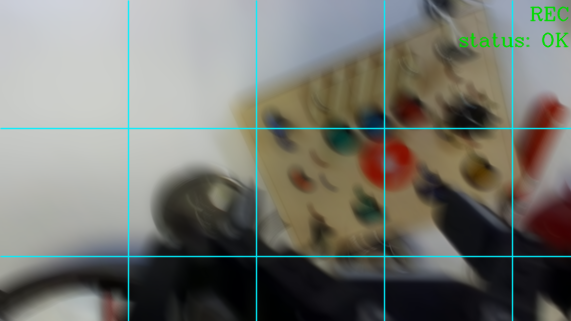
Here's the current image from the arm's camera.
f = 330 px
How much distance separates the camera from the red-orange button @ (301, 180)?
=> 10.2 in
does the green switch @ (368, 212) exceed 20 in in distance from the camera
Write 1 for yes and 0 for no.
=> 0
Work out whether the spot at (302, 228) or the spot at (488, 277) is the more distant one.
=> the spot at (302, 228)
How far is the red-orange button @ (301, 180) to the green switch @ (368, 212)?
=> 2.4 in
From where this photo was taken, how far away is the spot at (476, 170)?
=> 9.7 in
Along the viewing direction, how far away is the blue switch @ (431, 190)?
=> 10.0 in
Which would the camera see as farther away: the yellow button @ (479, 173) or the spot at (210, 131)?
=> the spot at (210, 131)
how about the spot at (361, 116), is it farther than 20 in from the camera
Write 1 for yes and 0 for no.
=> 0
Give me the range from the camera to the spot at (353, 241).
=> 10.8 in
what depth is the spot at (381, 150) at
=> 9.8 in
